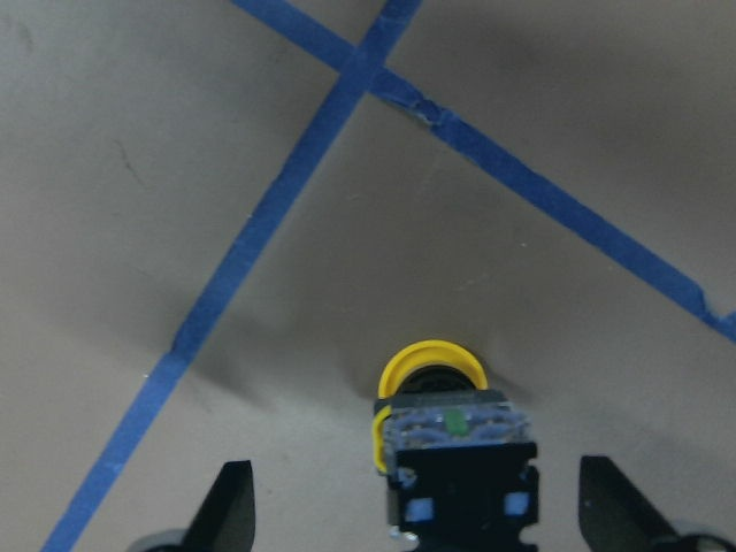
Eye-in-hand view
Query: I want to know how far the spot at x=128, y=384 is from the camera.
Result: 19.6 centimetres.
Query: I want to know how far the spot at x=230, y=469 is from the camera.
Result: 13.9 centimetres.
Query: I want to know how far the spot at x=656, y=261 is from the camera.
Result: 19.2 centimetres.
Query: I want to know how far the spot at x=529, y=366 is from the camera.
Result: 19.6 centimetres.
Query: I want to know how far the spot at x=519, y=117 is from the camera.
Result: 18.4 centimetres.
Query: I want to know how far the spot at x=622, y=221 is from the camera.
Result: 18.9 centimetres.
